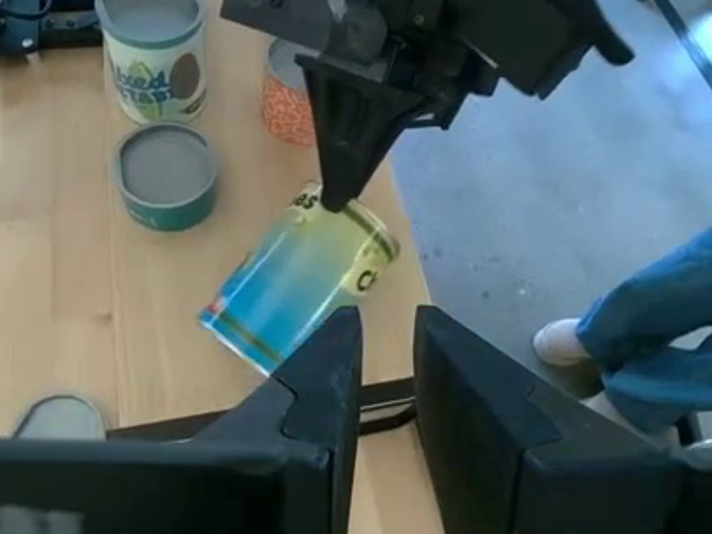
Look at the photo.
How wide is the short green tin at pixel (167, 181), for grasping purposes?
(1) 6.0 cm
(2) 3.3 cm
1

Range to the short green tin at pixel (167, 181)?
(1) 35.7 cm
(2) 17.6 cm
1

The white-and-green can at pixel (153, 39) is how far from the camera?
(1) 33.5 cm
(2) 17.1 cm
1

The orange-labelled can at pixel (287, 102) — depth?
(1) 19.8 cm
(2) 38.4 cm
2

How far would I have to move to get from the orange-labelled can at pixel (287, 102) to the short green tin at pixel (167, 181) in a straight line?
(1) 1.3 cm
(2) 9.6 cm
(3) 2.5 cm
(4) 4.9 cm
2

